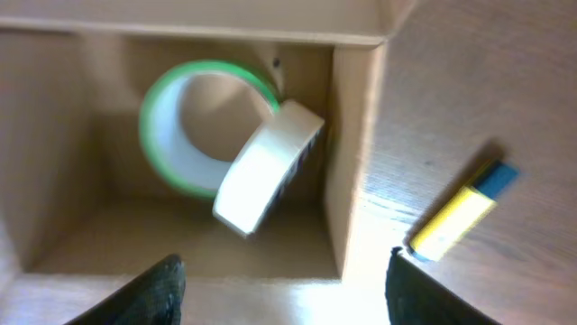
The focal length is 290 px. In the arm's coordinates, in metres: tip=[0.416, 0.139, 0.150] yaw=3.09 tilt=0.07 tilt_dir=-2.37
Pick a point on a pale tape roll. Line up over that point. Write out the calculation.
Pale tape roll: pixel (273, 153)
Going straight down, the gripper lands at: (280, 174)
Error right in the picture ≈ -0.004 m
Error up in the picture ≈ 0.011 m
Picture right, in the arm's axes = (cos(yaw), sin(yaw)) = (cos(3.09), sin(3.09)) = (-0.999, 0.052)
Picture up, in the arm's axes = (-sin(yaw), cos(yaw)) = (-0.052, -0.999)
Move = error right × picture right + error up × picture up = -0.004 × (-0.999, 0.052) + 0.011 × (-0.052, -0.999) = (0.003, -0.011) m
New position = tip + move = (0.416, 0.139) + (0.003, -0.011) = (0.419, 0.128) m
Distance to move = √(0.003² + (-0.011)²) = 0.011 m
Lined up already (within 0.02 m)? 0.011 < 0.02, so yes
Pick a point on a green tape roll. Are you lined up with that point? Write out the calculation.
Green tape roll: pixel (193, 171)
Going straight down, the gripper lands at: (280, 174)
Error right in the picture ≈ -0.062 m
Error up in the picture ≈ -0.018 m
Picture right, in the arm's axes = (cos(yaw), sin(yaw)) = (cos(3.09), sin(3.09)) = (-0.999, 0.052)
Picture up, in the arm's axes = (-sin(yaw), cos(yaw)) = (-0.052, -0.999)
Move = error right × picture right + error up × picture up = -0.062 × (-0.999, 0.052) + (-0.018) × (-0.052, -0.999) = (0.063, 0.015) m
New position = tip + move = (0.416, 0.139) + (0.063, 0.015) = (0.479, 0.154) m
Distance to move = √(0.063² + 0.015²) = 0.065 m
Lined up (within 0.02 m)? 0.065 ≥ 0.02, so no
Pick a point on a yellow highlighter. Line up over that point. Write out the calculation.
Yellow highlighter: pixel (470, 206)
Going straight down, the gripper lands at: (280, 174)
Error right in the picture ≈ 0.168 m
Error up in the picture ≈ -0.062 m
Picture right, in the arm's axes = (cos(yaw), sin(yaw)) = (cos(3.09), sin(3.09)) = (-0.999, 0.052)
Picture up, in the arm's axes = (-sin(yaw), cos(yaw)) = (-0.052, -0.999)
Move = error right × picture right + error up × picture up = 0.168 × (-0.999, 0.052) + (-0.062) × (-0.052, -0.999) = (-0.165, 0.071) m
New position = tip + move = (0.416, 0.139) + (-0.165, 0.071) = (0.251, 0.210) m
Distance to move = √((-0.165)² + 0.071²) = 0.180 m
Lined up already (within 0.02 m)? 0.180 ≥ 0.02, so no
